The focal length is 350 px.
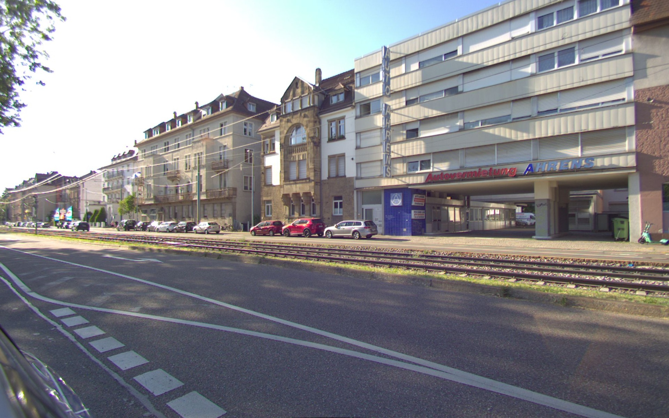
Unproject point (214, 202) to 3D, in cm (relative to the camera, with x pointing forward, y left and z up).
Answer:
(4837, 1599, 67)

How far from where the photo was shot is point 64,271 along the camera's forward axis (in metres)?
9.53

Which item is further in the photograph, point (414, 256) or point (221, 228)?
point (221, 228)

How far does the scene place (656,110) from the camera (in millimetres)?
18929

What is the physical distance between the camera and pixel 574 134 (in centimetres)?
2146

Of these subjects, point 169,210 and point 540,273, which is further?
point 169,210

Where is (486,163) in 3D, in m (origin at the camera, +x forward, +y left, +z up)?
(24.83, -11.23, 3.07)

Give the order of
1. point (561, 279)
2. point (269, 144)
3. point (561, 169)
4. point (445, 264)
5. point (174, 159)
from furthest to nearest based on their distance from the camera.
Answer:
point (174, 159)
point (269, 144)
point (561, 169)
point (445, 264)
point (561, 279)

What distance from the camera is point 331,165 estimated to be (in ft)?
113

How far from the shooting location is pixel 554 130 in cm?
2195

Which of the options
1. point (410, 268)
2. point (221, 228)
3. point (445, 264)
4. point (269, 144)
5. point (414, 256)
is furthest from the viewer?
point (221, 228)

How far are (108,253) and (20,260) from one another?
9.56 feet

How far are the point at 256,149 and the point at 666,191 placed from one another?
41904 mm

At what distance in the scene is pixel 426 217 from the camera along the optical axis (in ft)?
99.8

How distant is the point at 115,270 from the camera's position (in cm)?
965

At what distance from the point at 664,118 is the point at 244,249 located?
23640 mm

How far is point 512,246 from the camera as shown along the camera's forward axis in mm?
19634

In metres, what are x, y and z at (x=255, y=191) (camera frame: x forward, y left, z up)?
(48.38, 10.32, 2.17)

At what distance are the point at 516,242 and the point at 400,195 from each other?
33.2ft

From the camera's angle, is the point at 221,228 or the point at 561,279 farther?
the point at 221,228

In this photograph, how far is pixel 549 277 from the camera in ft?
28.8

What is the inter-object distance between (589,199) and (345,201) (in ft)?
82.4

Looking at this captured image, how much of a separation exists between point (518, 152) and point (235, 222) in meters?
33.8
